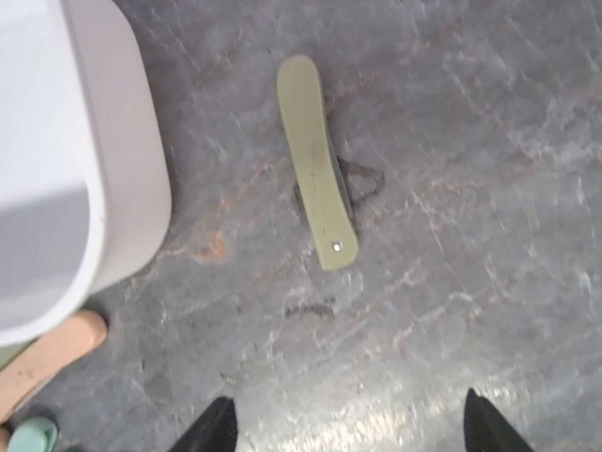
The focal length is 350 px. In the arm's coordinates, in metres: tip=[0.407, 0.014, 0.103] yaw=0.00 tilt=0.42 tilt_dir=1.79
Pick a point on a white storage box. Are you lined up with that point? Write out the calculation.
White storage box: pixel (9, 188)
Going straight down, the gripper lands at: (363, 314)
Error right in the image ≈ -0.202 m
Error up in the image ≈ 0.062 m
Image right, in the arm's axes = (cos(yaw), sin(yaw)) = (cos(0.00), sin(0.00)) = (1.000, 0.000)
Image up, in the arm's axes = (-sin(yaw), cos(yaw)) = (0.000, 1.000)
Move = error right · image right + error up · image up = -0.202 · (1.000, 0.000) + 0.062 · (0.000, 1.000) = (-0.202, 0.062) m
Target = tip + move = (0.407, 0.014) + (-0.202, 0.062) = (0.205, 0.076) m
Length of the move = √((-0.202)² + 0.062²) = 0.211 m
Lined up (within 0.02 m)? 0.211 ≥ 0.02, so no
